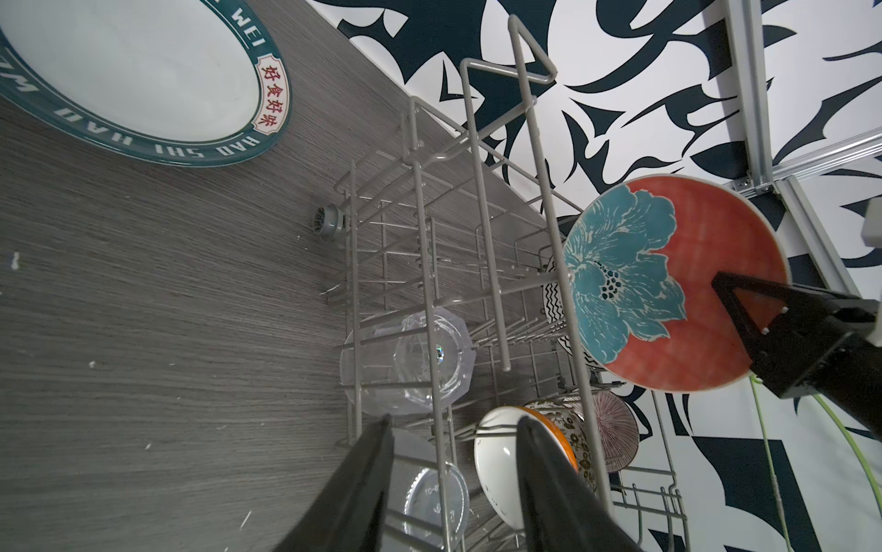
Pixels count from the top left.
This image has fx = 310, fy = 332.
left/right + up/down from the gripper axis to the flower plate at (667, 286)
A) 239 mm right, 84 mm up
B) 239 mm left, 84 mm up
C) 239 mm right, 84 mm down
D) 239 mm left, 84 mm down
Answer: C)
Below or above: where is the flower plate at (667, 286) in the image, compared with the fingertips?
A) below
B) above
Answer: B)
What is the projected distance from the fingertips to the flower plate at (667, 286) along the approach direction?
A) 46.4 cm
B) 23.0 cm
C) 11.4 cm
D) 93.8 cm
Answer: B)
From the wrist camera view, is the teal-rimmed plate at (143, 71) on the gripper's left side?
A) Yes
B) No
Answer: A)
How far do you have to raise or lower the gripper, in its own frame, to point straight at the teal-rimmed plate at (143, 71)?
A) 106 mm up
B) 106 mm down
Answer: A)
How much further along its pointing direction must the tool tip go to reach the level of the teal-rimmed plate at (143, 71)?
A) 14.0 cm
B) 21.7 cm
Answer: B)
